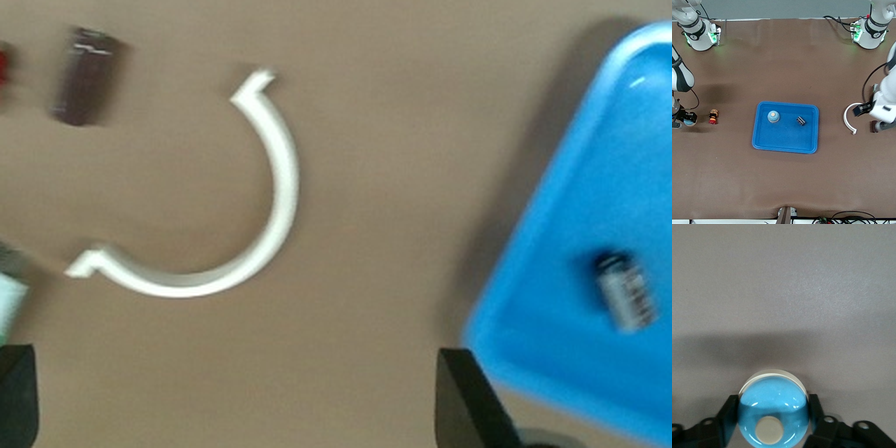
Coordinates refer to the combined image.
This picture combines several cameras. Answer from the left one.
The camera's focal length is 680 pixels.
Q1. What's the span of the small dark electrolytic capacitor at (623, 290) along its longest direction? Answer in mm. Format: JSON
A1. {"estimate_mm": 55}

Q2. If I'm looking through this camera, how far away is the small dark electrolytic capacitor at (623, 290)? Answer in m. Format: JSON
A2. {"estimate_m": 0.450}

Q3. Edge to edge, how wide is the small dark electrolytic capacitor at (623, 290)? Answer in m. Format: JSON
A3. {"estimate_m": 0.031}

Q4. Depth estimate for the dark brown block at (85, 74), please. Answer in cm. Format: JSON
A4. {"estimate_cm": 44.1}

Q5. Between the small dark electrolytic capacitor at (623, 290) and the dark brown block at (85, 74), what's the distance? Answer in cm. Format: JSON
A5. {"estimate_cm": 38.5}

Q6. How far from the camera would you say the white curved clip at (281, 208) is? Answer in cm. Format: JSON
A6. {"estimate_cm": 45.2}

